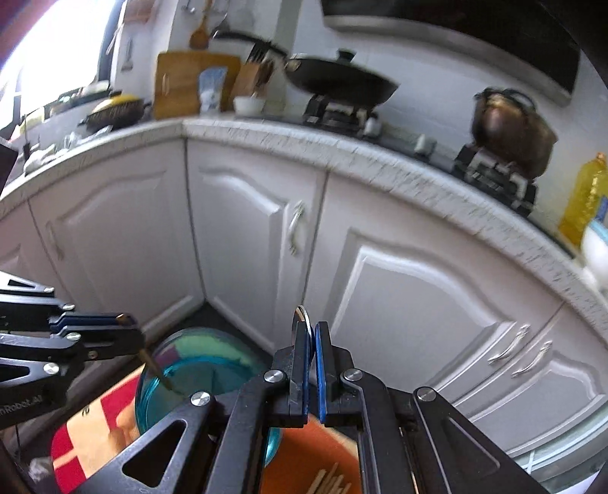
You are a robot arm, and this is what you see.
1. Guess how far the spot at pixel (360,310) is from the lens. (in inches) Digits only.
17.3
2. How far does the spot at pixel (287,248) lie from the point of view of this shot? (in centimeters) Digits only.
47.2
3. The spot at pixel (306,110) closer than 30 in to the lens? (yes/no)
Yes.
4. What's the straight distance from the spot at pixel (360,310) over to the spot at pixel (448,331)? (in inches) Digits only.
6.9
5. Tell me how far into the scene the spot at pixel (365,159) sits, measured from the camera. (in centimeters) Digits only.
27.4
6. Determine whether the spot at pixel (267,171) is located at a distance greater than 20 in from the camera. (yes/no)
No.
